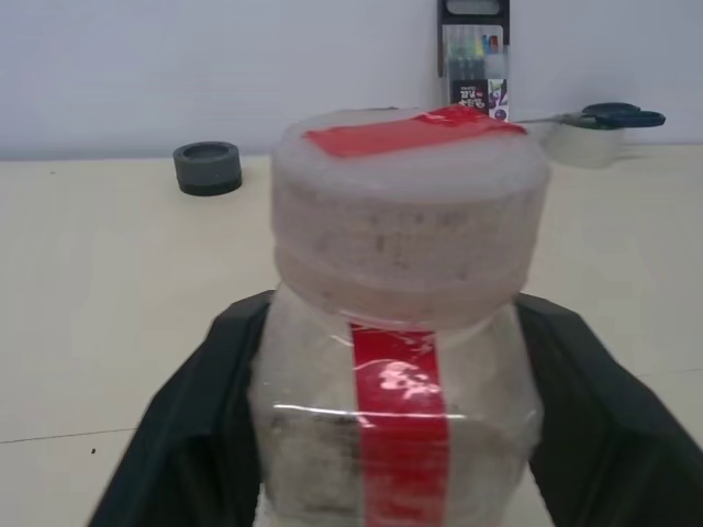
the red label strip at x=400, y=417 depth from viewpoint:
6.1 cm
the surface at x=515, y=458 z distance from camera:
6.7 cm
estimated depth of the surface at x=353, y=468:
6.4 cm
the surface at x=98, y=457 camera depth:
19.8 cm
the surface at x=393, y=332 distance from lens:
6.7 cm
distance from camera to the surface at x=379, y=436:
6.1 cm
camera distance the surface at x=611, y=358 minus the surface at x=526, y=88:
-51.6 cm
